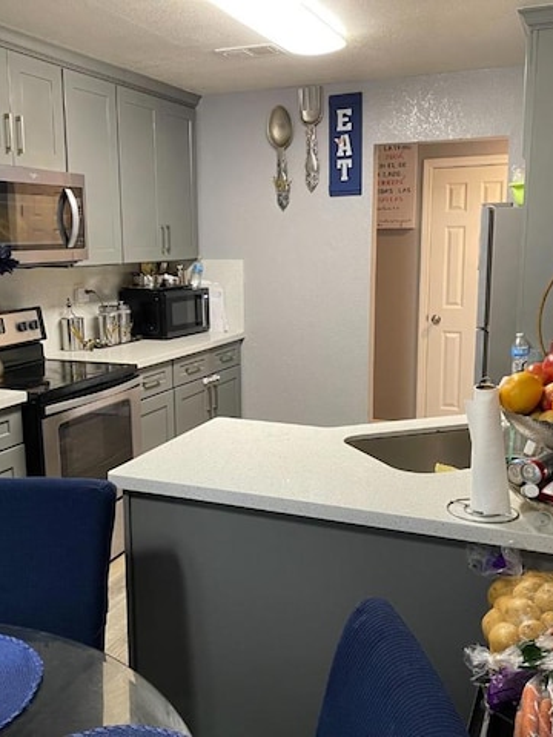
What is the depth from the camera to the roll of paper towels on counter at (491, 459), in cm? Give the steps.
Edge pixels: (486, 384), (489, 518)
True size parallel to the image plane: about 26.1 cm
Size in pixels = sqrt((489 - 486)^2 + (518 - 384)^2) = 134 px
Focal length: about 770 px
Distance from the camera = focal length * true size / size in pixels = 770 * 26.1 / 134 = 150.0 cm
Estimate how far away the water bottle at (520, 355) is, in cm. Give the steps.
Edge pixels: (520, 332), (515, 373)
True size parallel to the image plane: about 13.3 cm
Size in pixels = sqrt((520 - 515)^2 + (373 - 332)^2) = 41 px
Distance from the camera = focal length * true size / size in pixels = 770 * 13.3 / 41 = 249.8 cm
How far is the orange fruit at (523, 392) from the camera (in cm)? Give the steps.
Edge pixels: (498, 390), (544, 390)
True size parallel to the image plane: about 8.7 cm
Size in pixels = 544 - 498 = 46 px
Distance from the camera = focal length * true size / size in pixels = 770 * 8.7 / 46 = 145.6 cm
